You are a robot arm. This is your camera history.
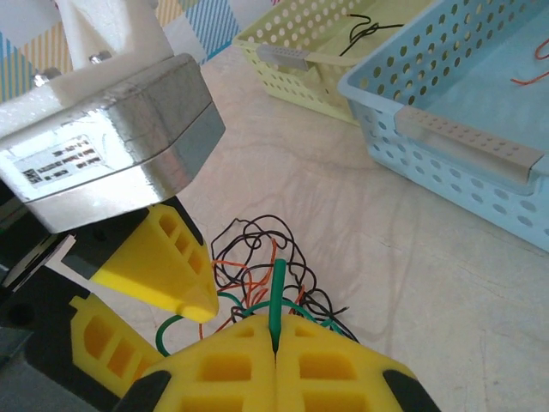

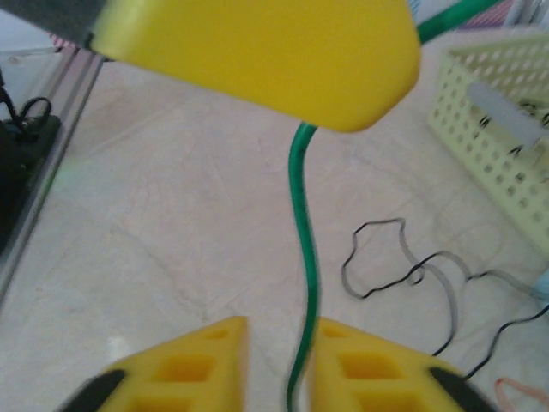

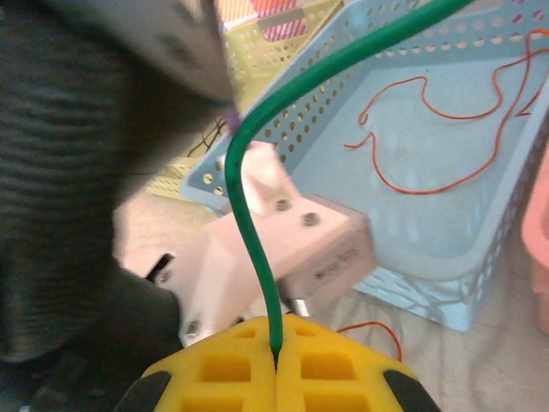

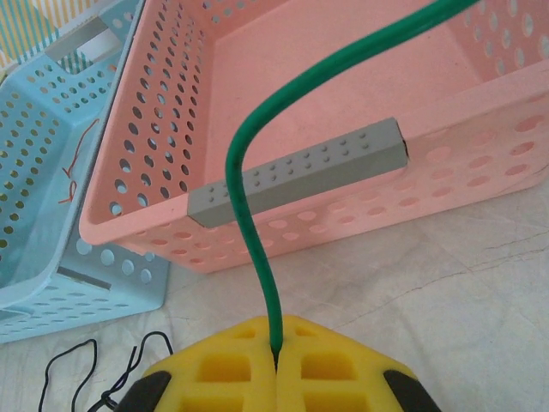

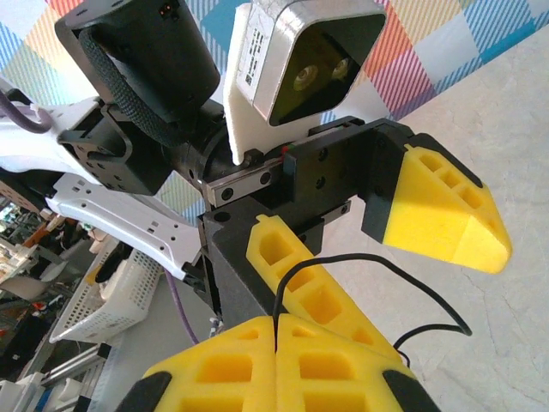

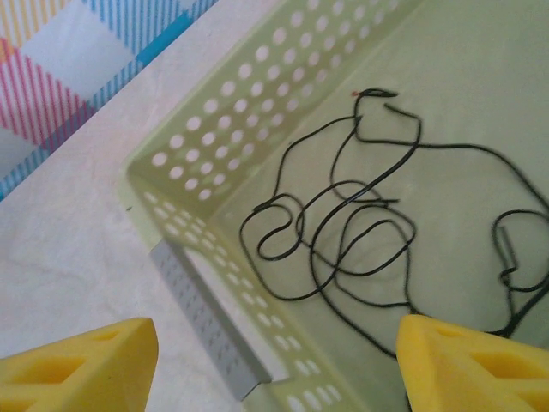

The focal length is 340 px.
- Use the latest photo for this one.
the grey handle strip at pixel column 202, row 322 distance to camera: 0.133 m.
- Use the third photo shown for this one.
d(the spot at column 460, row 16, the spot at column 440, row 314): 0.282 m.
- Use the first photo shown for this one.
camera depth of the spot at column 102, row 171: 0.076 m.
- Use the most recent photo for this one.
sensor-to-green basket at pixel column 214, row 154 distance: 0.225 m.
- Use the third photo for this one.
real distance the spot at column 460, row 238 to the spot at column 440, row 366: 0.083 m.
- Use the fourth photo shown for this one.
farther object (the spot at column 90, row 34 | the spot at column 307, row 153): The spot at column 90, row 34.
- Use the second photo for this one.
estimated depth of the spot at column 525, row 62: 0.354 m.
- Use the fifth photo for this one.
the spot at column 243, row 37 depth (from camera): 0.112 m.
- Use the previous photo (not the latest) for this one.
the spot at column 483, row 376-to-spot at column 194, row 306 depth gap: 0.371 m.
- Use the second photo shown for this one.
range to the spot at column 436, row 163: 0.339 m.
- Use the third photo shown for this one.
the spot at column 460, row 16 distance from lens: 0.310 m.
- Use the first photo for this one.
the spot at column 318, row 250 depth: 0.268 m.
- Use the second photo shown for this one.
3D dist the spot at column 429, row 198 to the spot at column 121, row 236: 0.276 m.
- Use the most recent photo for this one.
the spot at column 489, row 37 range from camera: 0.221 m.
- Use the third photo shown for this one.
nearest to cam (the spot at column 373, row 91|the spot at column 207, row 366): The spot at column 207, row 366.
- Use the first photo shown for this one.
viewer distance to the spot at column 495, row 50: 0.321 m.
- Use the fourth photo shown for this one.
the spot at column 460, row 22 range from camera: 0.195 m.
